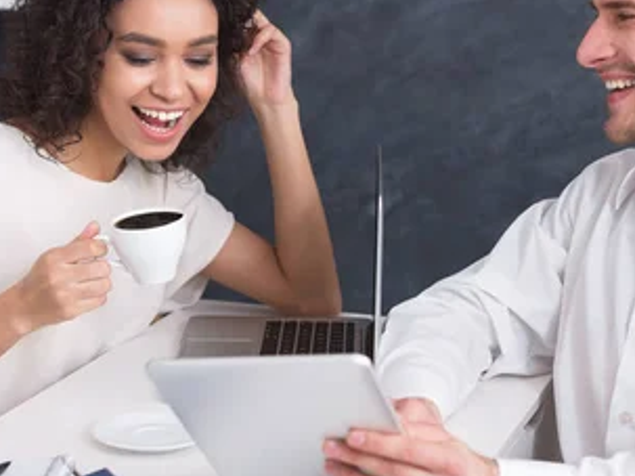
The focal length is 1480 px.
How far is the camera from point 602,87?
2.87 metres

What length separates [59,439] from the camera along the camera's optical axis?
5.15 ft

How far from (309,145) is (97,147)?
1158mm

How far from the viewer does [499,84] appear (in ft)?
9.70

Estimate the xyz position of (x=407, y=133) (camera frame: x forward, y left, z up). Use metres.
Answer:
(3.05, -0.19, 0.22)

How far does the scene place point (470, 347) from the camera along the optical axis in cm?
180

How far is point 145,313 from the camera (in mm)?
2059

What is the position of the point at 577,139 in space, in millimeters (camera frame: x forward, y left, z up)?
(2925, -513, 194)

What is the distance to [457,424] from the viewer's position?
5.47 ft

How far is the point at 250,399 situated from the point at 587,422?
22.4 inches

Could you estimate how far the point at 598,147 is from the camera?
291cm

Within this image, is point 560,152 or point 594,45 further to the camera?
point 560,152

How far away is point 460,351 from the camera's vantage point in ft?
5.81

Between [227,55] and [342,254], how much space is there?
1.13 m

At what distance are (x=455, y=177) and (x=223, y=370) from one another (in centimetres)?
181

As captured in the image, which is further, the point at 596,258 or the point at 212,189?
the point at 212,189

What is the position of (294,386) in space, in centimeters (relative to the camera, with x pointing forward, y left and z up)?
(130, 2, -13)

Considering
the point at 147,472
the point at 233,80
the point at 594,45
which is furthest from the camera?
the point at 233,80

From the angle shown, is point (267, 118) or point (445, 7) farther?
point (445, 7)

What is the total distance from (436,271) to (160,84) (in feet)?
4.32

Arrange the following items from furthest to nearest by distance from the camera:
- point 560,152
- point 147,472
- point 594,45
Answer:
point 560,152, point 594,45, point 147,472

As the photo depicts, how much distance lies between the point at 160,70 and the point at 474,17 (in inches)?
46.6

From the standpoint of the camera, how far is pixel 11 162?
1.90 meters
